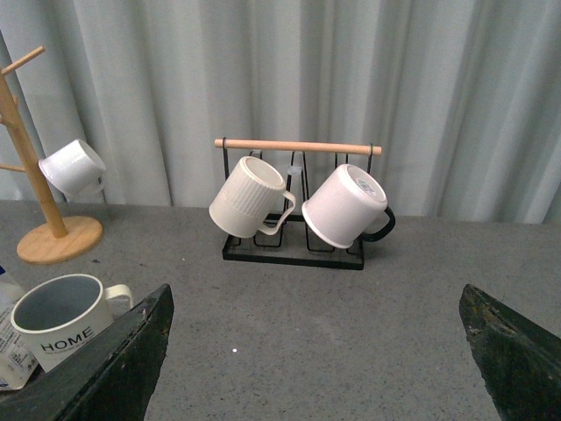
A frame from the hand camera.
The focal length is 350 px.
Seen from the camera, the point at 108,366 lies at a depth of 0.07 meters.
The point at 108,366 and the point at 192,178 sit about 0.65 meters from each other.
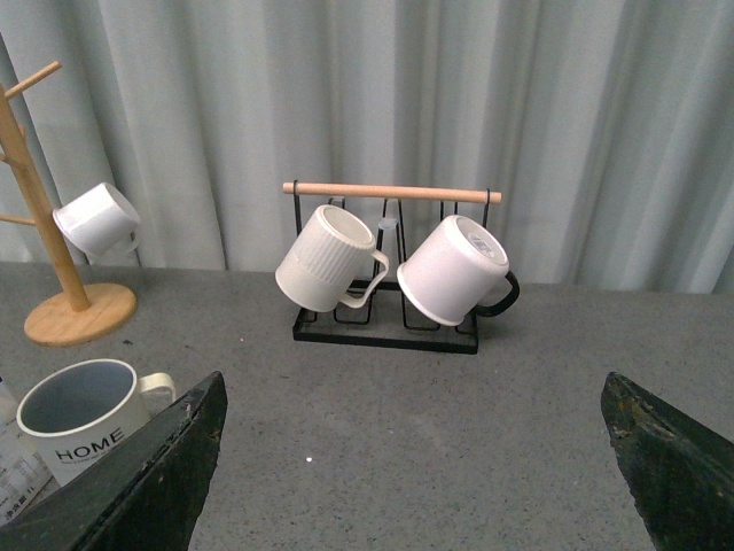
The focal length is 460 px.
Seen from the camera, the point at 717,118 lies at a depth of 0.56 meters.
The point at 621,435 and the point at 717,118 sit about 0.65 meters from each other.
